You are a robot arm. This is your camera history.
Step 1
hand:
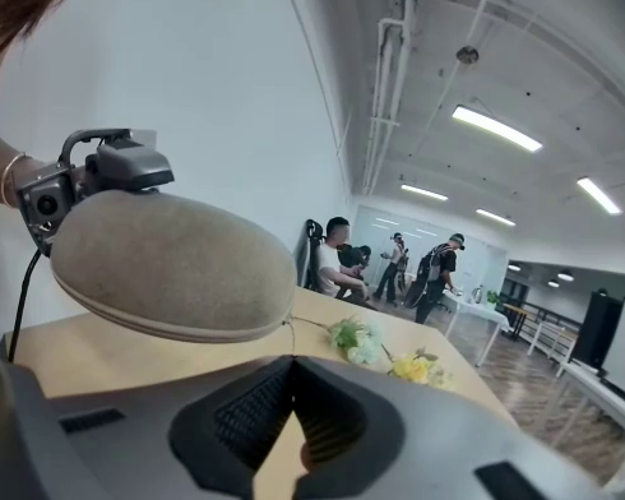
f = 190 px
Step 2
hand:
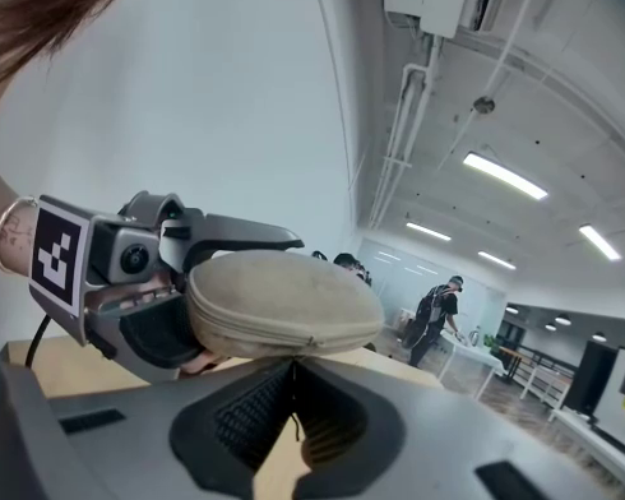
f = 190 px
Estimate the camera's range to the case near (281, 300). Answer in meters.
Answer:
0.10
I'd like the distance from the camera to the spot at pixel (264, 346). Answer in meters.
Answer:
0.09
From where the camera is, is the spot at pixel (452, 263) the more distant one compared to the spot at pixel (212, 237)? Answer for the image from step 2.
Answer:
yes
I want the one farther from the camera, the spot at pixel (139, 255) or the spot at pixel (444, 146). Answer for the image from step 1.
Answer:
spot at pixel (444, 146)
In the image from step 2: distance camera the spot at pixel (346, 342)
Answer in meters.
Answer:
0.12
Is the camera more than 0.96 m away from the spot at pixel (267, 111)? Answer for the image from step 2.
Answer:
no
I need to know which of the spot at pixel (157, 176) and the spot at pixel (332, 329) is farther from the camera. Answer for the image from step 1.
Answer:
spot at pixel (332, 329)
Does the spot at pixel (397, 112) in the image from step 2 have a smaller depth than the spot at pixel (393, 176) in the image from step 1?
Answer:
yes
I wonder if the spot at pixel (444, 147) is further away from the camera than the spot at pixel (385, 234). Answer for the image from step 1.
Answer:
no
